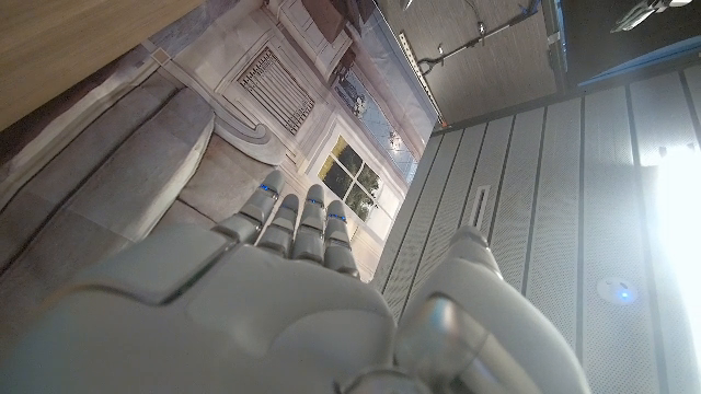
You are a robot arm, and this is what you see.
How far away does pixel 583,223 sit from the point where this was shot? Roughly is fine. 0.98 m
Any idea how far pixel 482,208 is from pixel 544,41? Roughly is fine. 0.78 m
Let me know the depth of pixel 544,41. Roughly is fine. 1.15 m
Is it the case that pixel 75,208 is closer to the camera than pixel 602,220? Yes
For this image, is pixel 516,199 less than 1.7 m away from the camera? Yes
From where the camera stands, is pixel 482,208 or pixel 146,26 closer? Pixel 146,26
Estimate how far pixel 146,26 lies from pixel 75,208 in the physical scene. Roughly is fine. 0.32 m
